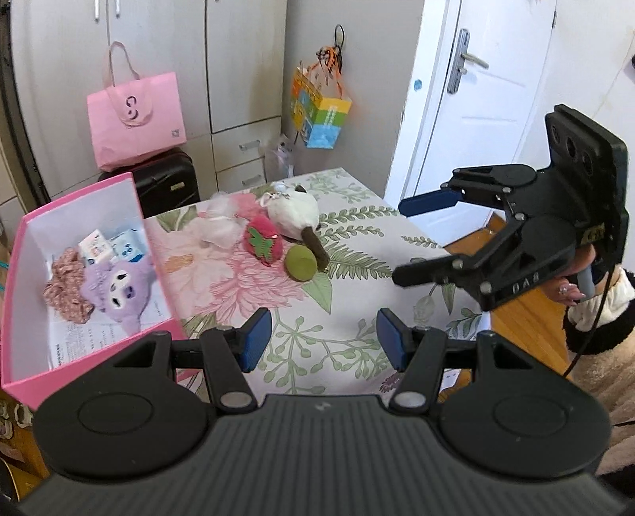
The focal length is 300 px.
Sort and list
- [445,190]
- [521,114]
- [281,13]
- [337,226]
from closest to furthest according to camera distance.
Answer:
[445,190], [337,226], [281,13], [521,114]

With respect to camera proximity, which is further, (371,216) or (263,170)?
(263,170)

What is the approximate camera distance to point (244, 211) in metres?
0.49

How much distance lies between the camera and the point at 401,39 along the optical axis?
638mm

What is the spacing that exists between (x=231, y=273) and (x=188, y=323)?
9.5 cm

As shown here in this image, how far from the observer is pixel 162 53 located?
73.8 centimetres

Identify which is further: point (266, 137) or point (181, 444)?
point (266, 137)

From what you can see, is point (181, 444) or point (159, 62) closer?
point (181, 444)

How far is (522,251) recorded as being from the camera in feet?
0.50

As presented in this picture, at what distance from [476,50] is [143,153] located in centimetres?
110.6

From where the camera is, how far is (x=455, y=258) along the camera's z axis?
17.4 cm

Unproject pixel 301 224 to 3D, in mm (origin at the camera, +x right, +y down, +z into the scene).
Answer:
(-27, -28, 412)

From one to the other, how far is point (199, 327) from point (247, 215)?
22.0cm

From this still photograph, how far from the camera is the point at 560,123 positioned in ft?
0.48

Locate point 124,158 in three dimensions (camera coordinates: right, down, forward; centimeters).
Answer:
(-61.4, -27.1, 74.5)

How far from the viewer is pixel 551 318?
1.15 metres

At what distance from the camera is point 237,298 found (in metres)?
0.36

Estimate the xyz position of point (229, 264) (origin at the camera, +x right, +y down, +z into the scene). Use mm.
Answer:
(-130, 27, 404)

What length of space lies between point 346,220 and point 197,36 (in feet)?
2.89

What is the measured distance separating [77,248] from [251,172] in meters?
1.07

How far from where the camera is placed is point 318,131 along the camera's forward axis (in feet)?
3.01

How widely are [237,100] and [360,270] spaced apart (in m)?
0.97

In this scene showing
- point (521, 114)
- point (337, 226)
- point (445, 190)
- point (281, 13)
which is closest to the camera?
point (445, 190)
